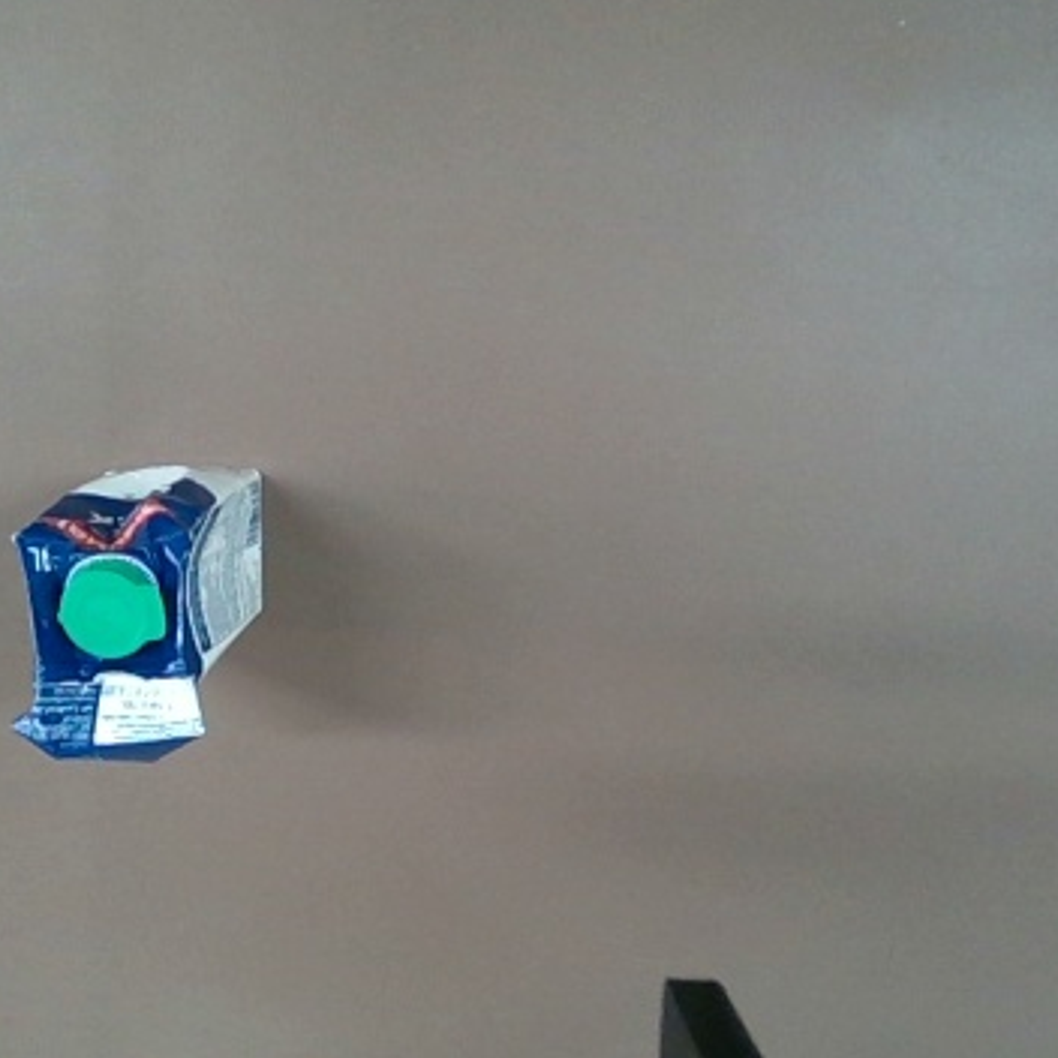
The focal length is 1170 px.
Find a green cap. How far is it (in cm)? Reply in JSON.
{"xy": [109, 608], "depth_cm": 37.4}
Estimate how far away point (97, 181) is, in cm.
53.2
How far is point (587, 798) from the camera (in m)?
0.595
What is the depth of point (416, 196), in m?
0.535
